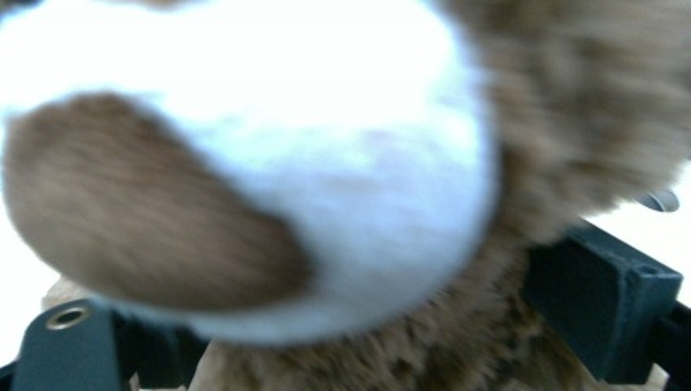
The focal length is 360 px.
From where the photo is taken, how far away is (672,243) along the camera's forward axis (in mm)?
275

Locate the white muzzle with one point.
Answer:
(245,163)

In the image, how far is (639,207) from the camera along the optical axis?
0.297 meters
